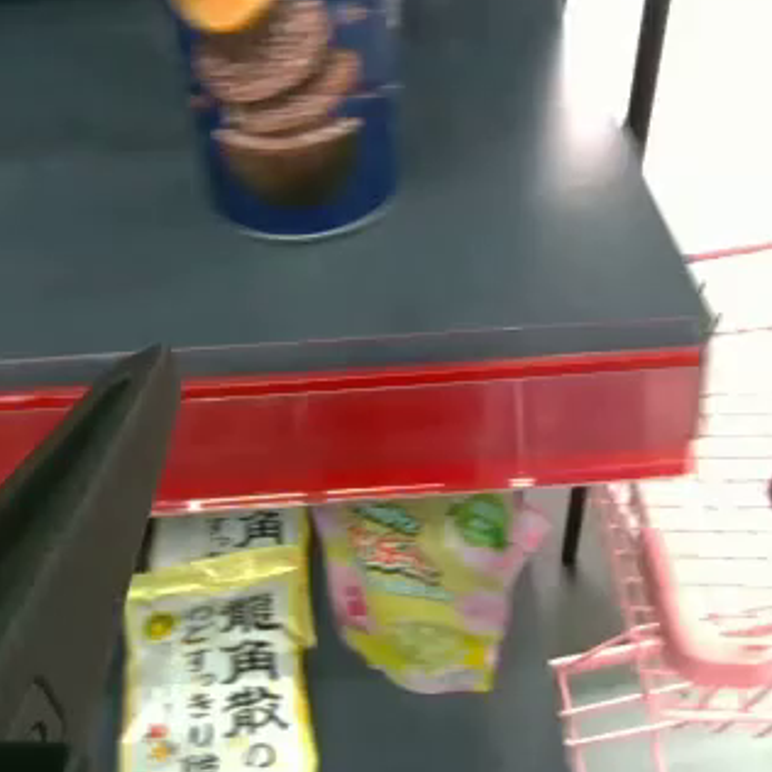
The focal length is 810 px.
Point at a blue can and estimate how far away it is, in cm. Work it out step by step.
Location: (284, 96)
Endpoints: (191, 100), (394, 100)
Size in the image = 394 - 191 = 203 px
Real size: about 5.6 cm
Distance from the camera = focal length * real size / size in the image = 810 * 5.6 / 203 = 22.3 cm
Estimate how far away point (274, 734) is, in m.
0.499
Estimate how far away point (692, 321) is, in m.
0.210
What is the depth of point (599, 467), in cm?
22.5
